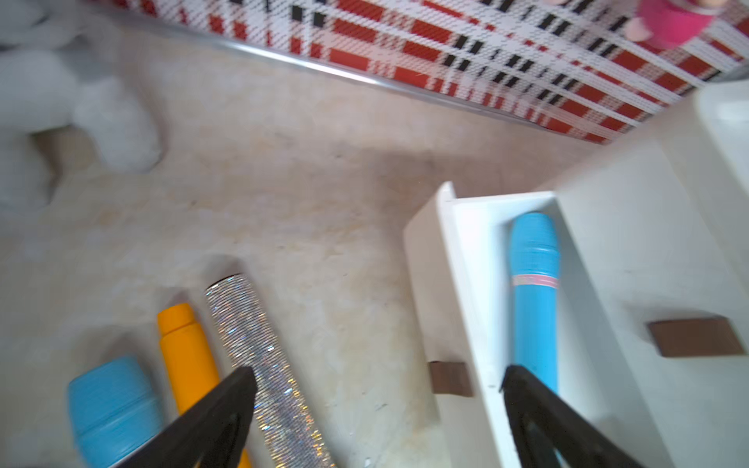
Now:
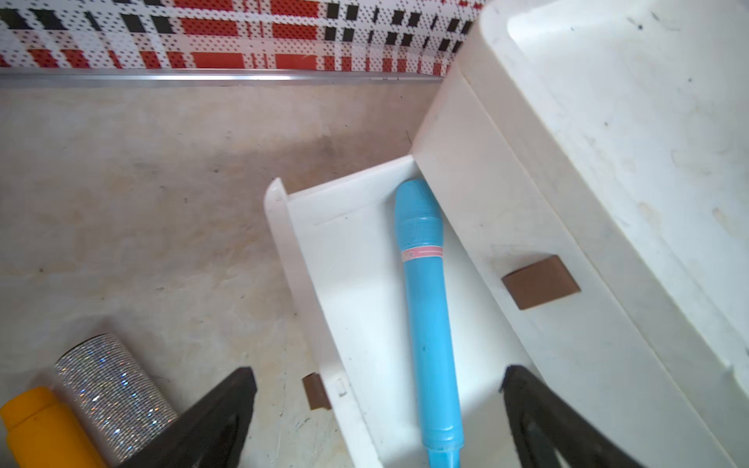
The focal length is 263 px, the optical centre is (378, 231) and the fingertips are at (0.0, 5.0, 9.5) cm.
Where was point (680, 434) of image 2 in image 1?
out of view
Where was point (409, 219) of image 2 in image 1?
[534, 247]
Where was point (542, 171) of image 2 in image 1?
[737, 243]
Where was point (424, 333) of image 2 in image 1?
[535, 354]
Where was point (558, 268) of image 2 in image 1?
[724, 329]
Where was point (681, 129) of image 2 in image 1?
out of view
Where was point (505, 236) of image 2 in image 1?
[658, 288]
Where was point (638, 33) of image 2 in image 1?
out of view
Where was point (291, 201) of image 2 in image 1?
[455, 204]
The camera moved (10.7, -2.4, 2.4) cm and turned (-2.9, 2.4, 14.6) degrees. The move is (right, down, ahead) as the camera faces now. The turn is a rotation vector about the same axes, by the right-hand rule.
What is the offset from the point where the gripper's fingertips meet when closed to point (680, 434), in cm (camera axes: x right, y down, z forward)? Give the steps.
Match in image 1: out of view, so can't triangulate
Estimated depth ≈ 11.7 cm
Right of the camera ≈ 13.5 cm
Down from the camera ≈ 8.5 cm
Offset = (right, down, depth) − fingertips = (13.5, 8.5, 11.7) − (0.0, 5.0, 9.5) = (13.5, 3.5, 2.2) cm
Between the fingers? no
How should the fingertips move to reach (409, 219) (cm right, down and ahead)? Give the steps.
Match in image 1: (534, 247)
Lens distortion: small
Corrected for the turn = (534, 247) rotated by (2.9, -2.4, -14.6) degrees = (517, 196)
Disparity in x = 517 − 409 = 108 px
Pixels from centre = 517 − 378 = 139 px
Depth = (focal length × move right − pixels from centre × move ahead) ÷ disparity = (263 × 10.7 − 139 × 2.4) ÷ 108 = (2814.1 − 333.6) ÷ 108 = 2480.5 ÷ 108 = 23.0 cm
Right of the camera = (x − centre x) × depth ÷ focal length = (409 − 378) × 23.0 ÷ 263 = 2.7 cm
Down from the camera = (y − centre y) × depth ÷ focal length = (219 − 231) × 23.0 ÷ 263 = -1.0 cm
Offset = (right, down, depth) − fingertips = (2.7, -1.0, 23.0) − (0.0, 5.0, 9.5) = (2.7, -6.0, 13.5) cm
Between the fingers? no
